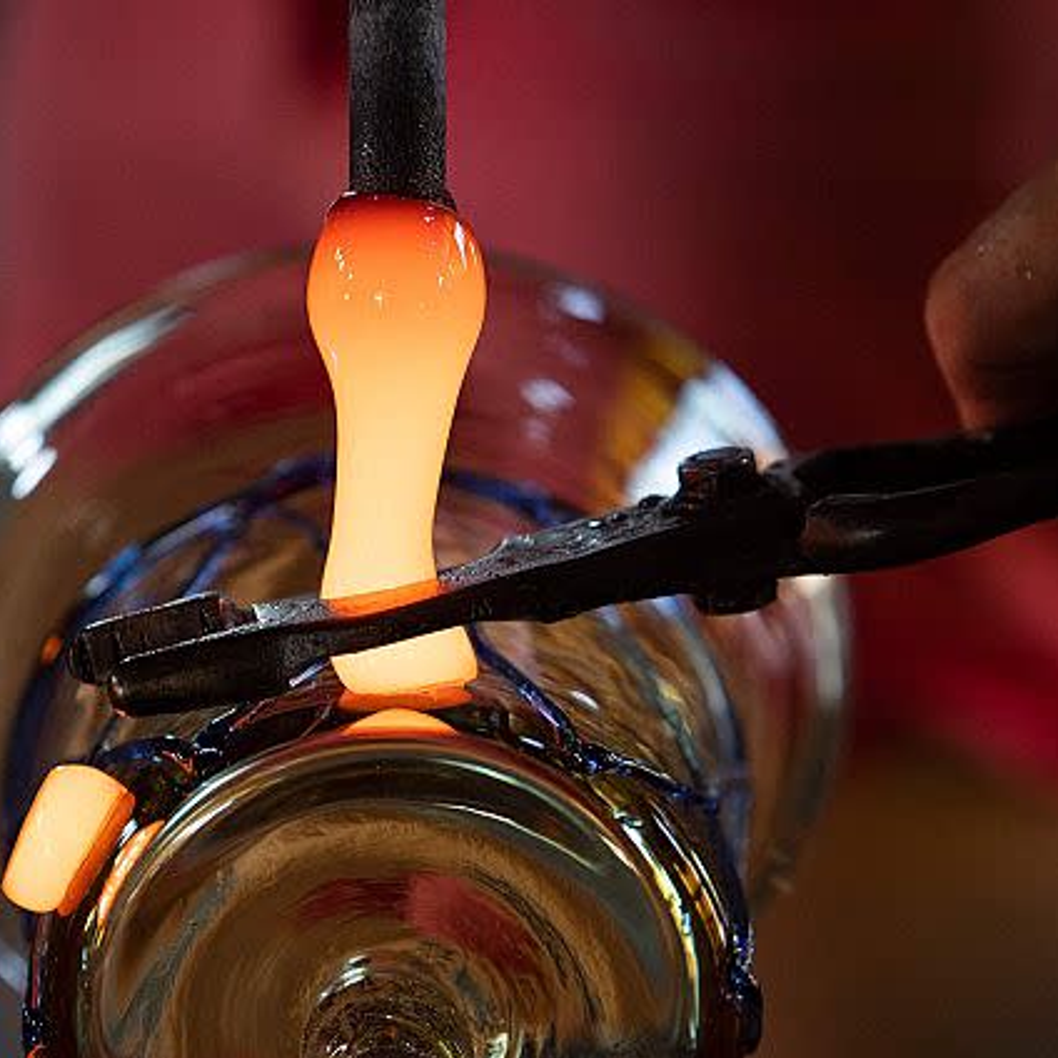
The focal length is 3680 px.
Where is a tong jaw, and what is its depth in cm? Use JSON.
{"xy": [497, 585], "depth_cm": 50.3}
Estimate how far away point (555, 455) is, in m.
0.601
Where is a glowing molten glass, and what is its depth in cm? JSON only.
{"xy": [395, 407], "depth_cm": 48.5}
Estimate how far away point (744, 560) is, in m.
0.532
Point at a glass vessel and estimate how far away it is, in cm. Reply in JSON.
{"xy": [353, 809], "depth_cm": 49.6}
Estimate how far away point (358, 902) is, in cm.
50.9
